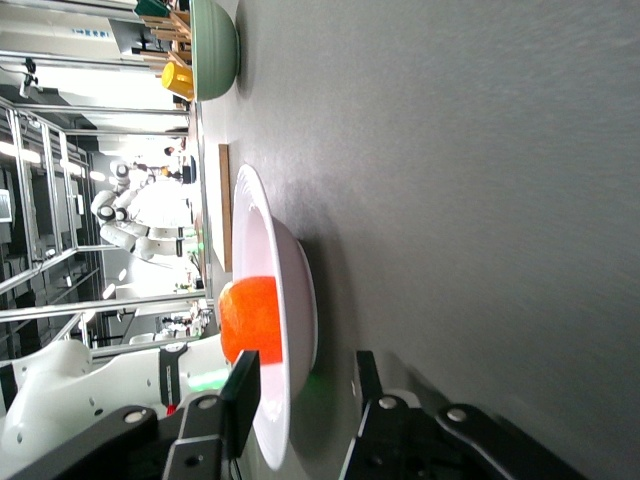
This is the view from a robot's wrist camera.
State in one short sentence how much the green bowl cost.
I can't tell the green bowl's price from a photo.
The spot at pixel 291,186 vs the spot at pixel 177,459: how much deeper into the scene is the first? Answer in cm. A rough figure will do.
21 cm
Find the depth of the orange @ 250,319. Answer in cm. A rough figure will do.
25 cm
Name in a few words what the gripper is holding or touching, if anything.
Possibly the pale pink bowl's rim
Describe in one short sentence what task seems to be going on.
The gripper seems to be handling a pale pink bowl with an orange object in it on a grey tabletop.
